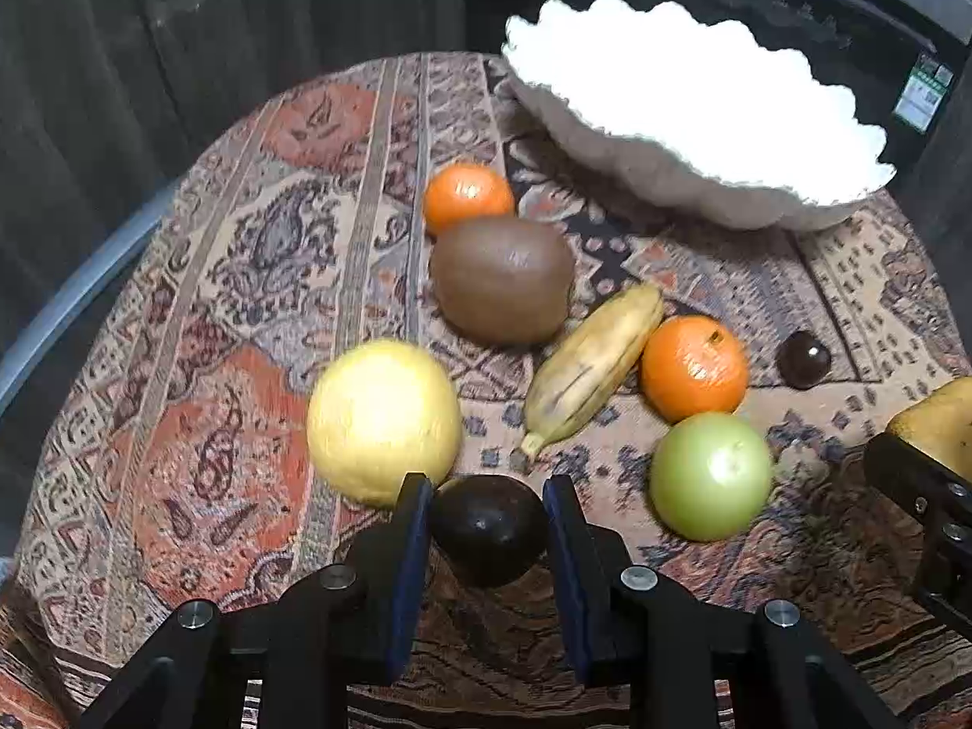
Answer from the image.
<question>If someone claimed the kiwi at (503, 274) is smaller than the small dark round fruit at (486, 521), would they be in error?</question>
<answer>yes</answer>
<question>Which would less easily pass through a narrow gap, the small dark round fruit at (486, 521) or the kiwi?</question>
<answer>the kiwi</answer>
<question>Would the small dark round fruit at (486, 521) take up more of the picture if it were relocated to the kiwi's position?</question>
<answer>no</answer>
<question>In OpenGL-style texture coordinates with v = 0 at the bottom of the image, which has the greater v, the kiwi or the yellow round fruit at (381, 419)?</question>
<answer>the kiwi</answer>
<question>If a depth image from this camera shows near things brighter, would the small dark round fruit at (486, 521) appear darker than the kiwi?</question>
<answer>no</answer>
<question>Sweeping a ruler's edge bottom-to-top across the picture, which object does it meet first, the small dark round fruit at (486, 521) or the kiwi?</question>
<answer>the small dark round fruit</answer>
